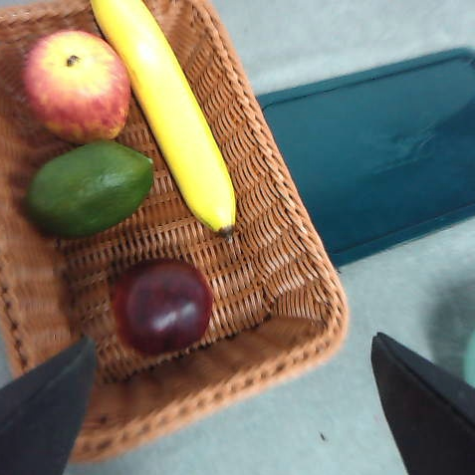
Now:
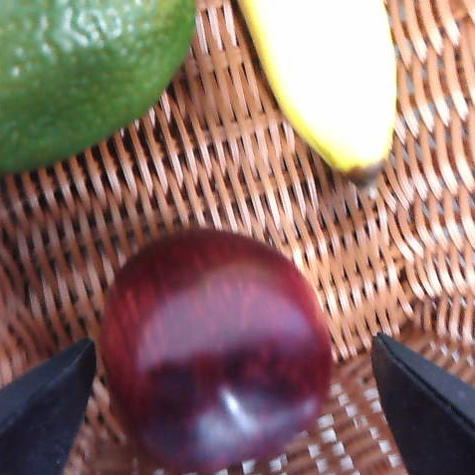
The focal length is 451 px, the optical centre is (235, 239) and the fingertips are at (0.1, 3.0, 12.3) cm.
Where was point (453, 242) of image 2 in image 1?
[277, 267]
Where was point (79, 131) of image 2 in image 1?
[106, 218]
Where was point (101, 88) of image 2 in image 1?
[116, 199]
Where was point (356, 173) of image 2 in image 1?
[222, 231]
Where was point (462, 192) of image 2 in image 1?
[273, 242]
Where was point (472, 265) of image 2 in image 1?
[285, 276]
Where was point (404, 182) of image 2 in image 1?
[254, 244]
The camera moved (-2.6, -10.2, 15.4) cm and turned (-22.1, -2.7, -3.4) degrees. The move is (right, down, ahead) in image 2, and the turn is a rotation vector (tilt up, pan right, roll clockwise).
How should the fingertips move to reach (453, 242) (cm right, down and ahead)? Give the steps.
In image 1: (277, 267)
Lens distortion: small
Corrected for the turn = (277, 267) rotated by (22.1, 2.7, 3.4) degrees = (305, 91)
Shift in y = 91 − 242 = -151 px
Pixels from centre = 91 − 239 = -148 px
Depth = (focal length × move down − pixels from centre × move ahead) ÷ shift = (451 × (-10.2) − (-148) × 15.4) ÷ (-151) = (-4600.2 − (-2279.2)) ÷ (-151) = -2321 ÷ (-151) = 15.4 cm
Right of the camera = (x − centre x) × depth ÷ focal length = (453 − 235) × 15.4 ÷ 451 = 7.4 cm
Down from the camera = (y − centre y) × depth ÷ focal length = (242 − 239) × 15.4 ÷ 451 = 0.1 cm
From the fingertips = (right, down, depth) − fingertips = (7.4, 0.1, 15.4) − (0.1, 3.0, 12.3) = (7.3, -2.9, 3.1) cm
Would closing now pinch that exact spot? no
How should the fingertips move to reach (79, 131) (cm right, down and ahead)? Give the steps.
In image 1: (106, 218)
Lens distortion: small
Corrected for the turn = (106, 218) rotated by (22.1, 2.7, 3.4) degrees = (124, 24)
Shift in y = 24 − 131 = -107 px
Pixels from centre = 24 − 239 = -215 px
Depth = (focal length × move down − pixels from centre × move ahead) ÷ shift = (451 × (-10.2) − (-215) × 15.4) ÷ (-107) = (-4600.2 − (-3311)) ÷ (-107) = -1289.2 ÷ (-107) = 12.0 cm
Right of the camera = (x − centre x) × depth ÷ focal length = (79 − 235) × 12.0 ÷ 451 = -4.2 cm
Down from the camera = (y − centre y) × depth ÷ focal length = (131 − 239) × 12.0 ÷ 451 = -2.9 cm
From the fingertips = (right, down, depth) − fingertips = (-4.2, -2.9, 12.0) − (0.1, 3.0, 12.3) = (-4.3, -5.9, -0.3) cm
Would closing now pinch that exact spot? no
